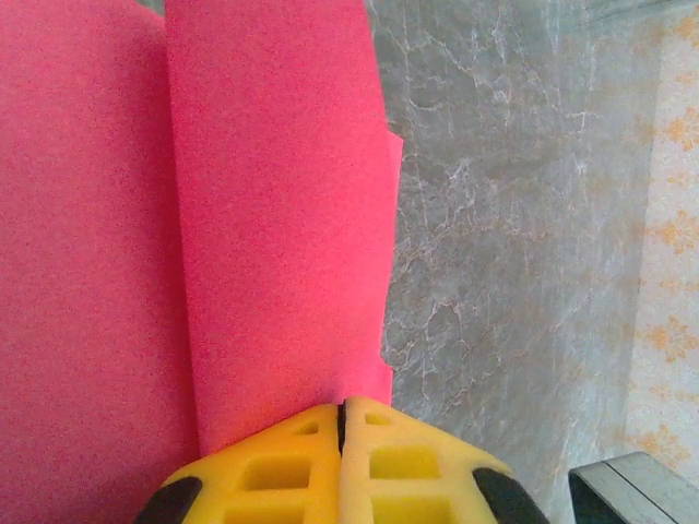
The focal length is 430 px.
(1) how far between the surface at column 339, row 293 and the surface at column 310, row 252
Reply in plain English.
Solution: I'd say 1.3 cm.
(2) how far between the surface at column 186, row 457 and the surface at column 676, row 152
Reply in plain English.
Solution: I'd say 70.1 cm.
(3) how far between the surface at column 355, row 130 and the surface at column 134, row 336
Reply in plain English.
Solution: I'd say 5.5 cm.
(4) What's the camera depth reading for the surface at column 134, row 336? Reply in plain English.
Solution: The depth is 6.2 cm.
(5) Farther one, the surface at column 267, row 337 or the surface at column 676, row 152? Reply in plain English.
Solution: The surface at column 676, row 152, it's more distant.
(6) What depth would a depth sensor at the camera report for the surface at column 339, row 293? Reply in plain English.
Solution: The surface at column 339, row 293 sits about 9.0 cm away.
